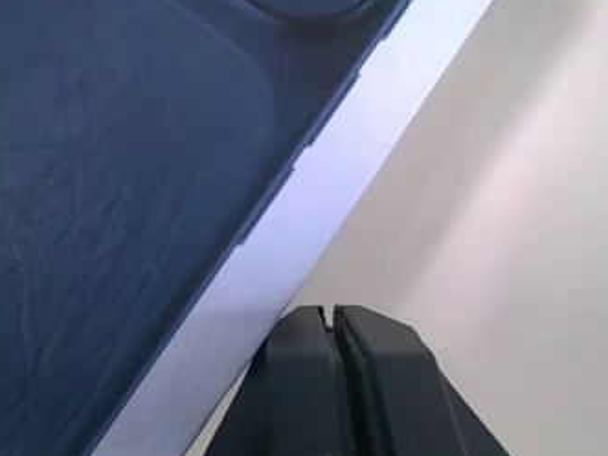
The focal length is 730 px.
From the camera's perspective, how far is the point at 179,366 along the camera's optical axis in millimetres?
83

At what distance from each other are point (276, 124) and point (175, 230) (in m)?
0.019

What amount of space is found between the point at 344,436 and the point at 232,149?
0.040 m

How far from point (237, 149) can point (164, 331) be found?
0.025 meters

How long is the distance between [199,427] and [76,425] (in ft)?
0.051

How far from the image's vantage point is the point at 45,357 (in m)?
0.087

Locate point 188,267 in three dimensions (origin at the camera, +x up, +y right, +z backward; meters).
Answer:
(-0.005, -0.015, -0.091)

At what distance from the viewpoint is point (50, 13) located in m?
0.093

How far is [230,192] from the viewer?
0.093m

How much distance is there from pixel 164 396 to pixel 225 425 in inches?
0.49

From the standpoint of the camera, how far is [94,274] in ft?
0.295

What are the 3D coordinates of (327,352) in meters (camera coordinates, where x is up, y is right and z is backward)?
(-0.014, 0.003, -0.083)

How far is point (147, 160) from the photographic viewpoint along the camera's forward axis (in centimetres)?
9.2

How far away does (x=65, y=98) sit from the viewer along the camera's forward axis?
0.092 meters

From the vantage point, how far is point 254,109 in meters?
0.095

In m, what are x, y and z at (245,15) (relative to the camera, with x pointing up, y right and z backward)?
(0.027, -0.008, -0.095)

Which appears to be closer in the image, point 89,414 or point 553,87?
point 89,414

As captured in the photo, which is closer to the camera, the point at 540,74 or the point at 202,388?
the point at 202,388

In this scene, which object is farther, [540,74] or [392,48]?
[540,74]

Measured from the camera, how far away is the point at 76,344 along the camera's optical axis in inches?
3.46
